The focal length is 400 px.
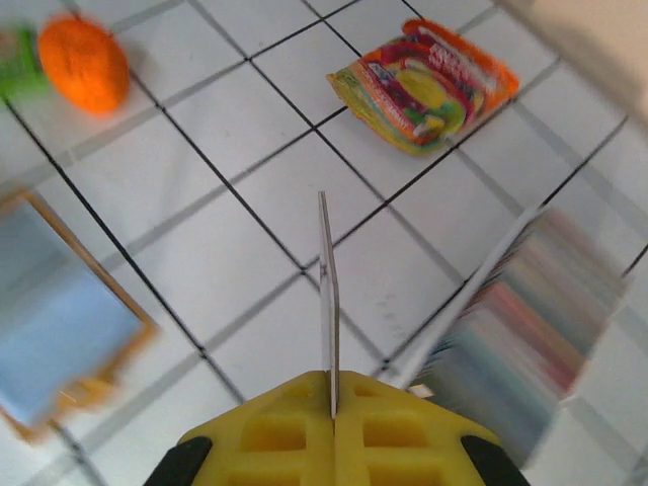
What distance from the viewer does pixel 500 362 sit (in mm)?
269

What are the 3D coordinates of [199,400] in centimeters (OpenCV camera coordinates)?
(-8.9, 11.0, 28.6)

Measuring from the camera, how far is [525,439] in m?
0.25

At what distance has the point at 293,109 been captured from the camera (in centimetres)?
38.0

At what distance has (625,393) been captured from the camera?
1.102ft

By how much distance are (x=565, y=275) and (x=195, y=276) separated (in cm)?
28.5

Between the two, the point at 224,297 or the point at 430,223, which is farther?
the point at 430,223

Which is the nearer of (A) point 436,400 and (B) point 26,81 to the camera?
(A) point 436,400

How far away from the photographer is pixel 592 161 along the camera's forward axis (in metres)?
0.42

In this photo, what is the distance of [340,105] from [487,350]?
25.9 centimetres

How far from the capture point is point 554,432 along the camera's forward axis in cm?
31.6

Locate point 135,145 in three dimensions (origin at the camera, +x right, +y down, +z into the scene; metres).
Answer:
(-0.163, -0.088, 0.344)

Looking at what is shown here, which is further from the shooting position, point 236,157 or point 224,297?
point 236,157

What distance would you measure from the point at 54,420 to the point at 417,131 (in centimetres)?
34.8

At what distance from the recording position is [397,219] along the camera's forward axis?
358 mm

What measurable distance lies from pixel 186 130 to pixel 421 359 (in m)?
0.28

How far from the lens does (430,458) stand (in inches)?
2.27

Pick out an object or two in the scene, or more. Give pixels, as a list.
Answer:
- clear tray (476,294)
